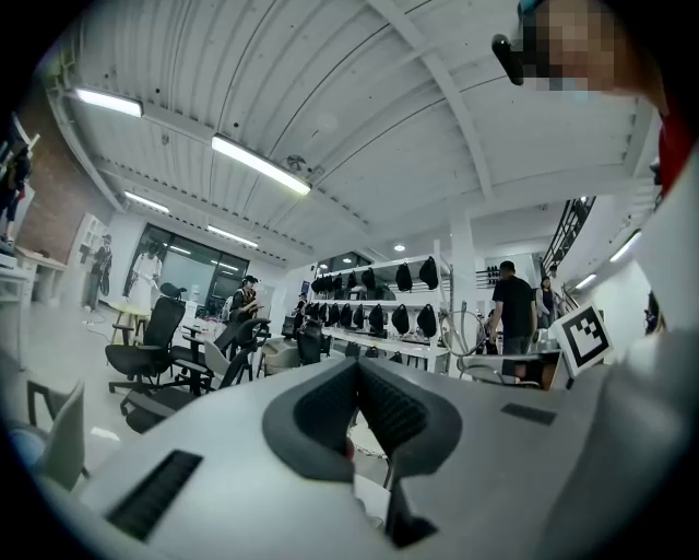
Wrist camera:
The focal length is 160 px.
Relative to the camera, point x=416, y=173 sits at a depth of 1.68 metres.
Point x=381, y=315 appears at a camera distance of 1.58 metres.
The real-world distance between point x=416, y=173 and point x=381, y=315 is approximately 1.67 metres.
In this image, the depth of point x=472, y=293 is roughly 1.51 metres.
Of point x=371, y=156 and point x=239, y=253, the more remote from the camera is point x=239, y=253.
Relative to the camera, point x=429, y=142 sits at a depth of 1.28 metres.
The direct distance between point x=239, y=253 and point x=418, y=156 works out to 4.64 metres.
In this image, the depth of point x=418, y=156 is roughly 1.46 metres.
